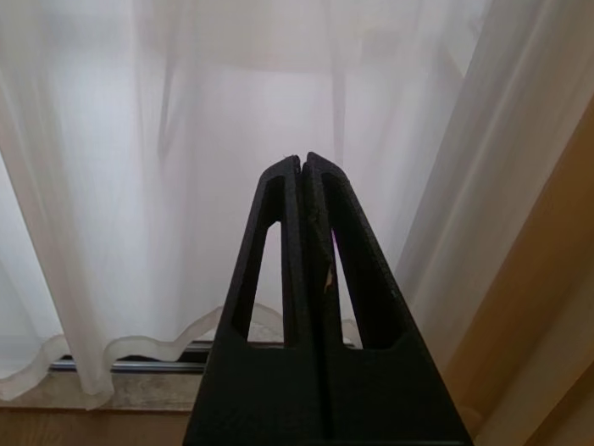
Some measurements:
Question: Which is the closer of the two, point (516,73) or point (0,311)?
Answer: point (516,73)

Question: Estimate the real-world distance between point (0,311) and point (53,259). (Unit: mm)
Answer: about 268 mm

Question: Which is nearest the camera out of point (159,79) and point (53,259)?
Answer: point (159,79)

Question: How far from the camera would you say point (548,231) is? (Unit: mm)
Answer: about 695 mm

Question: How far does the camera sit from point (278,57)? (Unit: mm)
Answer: about 656 mm

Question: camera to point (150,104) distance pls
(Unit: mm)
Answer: about 659 mm

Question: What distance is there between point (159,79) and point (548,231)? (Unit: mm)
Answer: about 512 mm

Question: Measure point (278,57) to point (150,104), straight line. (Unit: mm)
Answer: about 169 mm

